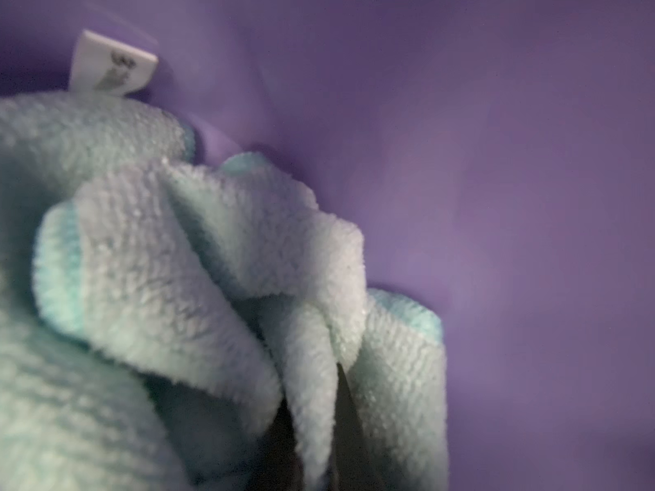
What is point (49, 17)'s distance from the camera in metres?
0.055

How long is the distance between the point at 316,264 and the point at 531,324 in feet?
0.214

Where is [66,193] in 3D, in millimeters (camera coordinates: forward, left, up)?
(57, 59, 11)

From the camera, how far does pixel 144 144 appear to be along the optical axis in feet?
0.210

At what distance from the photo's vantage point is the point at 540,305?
82mm

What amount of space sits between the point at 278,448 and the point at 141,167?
67mm

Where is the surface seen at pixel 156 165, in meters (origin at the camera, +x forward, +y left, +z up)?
(0.060, 0.039, 0.017)

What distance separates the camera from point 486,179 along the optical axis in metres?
0.072

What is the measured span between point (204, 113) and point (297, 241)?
0.043m

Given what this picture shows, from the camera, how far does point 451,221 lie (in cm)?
8.2

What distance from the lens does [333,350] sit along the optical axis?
3.37 inches

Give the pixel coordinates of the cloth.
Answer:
[178, 298]

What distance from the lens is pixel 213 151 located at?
0.078m

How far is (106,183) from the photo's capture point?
5.3 centimetres

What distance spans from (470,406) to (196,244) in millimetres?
98

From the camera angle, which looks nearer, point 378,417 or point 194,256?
point 194,256

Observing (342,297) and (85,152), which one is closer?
(85,152)
